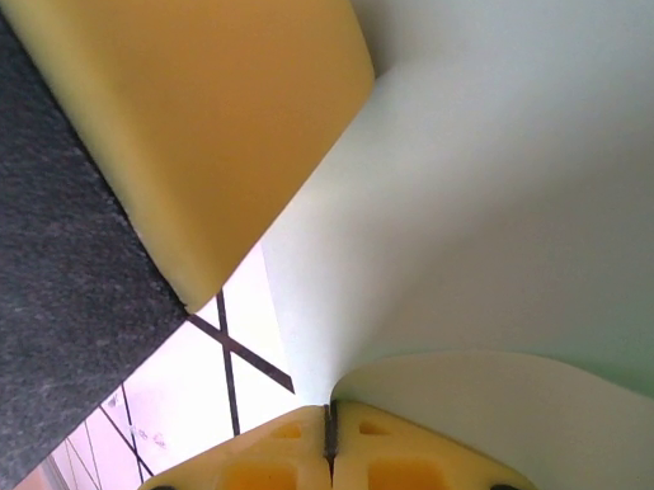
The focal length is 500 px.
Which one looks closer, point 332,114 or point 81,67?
point 81,67

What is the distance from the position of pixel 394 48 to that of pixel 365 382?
0.180ft

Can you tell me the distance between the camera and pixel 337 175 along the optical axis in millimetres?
81

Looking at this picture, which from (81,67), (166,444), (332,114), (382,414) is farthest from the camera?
(166,444)

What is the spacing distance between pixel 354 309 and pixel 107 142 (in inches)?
2.06

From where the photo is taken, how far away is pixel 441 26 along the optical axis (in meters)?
0.060

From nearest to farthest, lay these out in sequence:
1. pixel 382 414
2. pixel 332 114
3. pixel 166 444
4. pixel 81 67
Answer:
pixel 81 67, pixel 332 114, pixel 382 414, pixel 166 444

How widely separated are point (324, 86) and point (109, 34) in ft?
0.085

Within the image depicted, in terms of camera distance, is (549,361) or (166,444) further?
(166,444)

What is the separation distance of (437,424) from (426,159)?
0.041 meters

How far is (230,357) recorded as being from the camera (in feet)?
0.419

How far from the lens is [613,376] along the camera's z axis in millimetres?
55

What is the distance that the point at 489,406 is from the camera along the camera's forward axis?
0.069 m

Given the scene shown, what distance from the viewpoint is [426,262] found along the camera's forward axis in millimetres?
71

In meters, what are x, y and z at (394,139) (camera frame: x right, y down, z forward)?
(0.009, -0.015, 0.070)

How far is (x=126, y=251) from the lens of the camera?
0.048 m

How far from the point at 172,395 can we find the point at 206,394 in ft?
0.099

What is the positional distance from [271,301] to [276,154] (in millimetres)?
56

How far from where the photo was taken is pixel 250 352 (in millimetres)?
119

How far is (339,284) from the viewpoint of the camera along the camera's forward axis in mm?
87

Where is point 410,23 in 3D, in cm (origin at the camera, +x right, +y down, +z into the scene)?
(1.1, -2.8, 6.3)

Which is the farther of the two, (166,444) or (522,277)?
(166,444)

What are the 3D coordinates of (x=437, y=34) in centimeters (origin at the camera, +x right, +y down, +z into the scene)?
(1.3, -2.6, 6.1)
